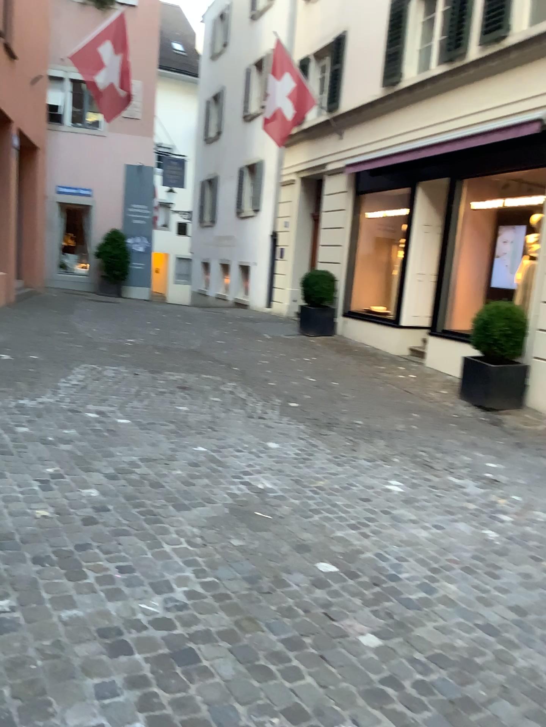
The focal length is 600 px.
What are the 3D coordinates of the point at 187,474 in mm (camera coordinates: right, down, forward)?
(-529, 747, 3795)

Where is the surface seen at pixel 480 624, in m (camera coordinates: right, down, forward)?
(0.89, 1.16, 2.59)

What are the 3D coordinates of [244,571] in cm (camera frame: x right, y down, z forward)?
(-12, 95, 267)

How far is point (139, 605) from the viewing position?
2.25 m

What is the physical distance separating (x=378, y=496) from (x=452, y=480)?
98 cm

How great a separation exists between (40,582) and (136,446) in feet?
6.32

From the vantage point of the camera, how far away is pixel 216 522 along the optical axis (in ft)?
10.3

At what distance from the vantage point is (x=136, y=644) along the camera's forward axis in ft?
6.62

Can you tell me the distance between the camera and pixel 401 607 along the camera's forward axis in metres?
2.61

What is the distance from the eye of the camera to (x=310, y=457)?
182 inches

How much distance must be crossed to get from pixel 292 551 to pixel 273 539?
13 cm

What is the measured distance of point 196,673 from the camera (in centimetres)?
194

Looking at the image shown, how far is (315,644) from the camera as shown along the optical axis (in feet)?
7.29

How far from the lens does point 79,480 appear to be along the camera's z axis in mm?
3381

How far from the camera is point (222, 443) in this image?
15.1 ft

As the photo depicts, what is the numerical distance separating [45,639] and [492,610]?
1912mm

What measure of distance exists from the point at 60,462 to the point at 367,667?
7.24ft
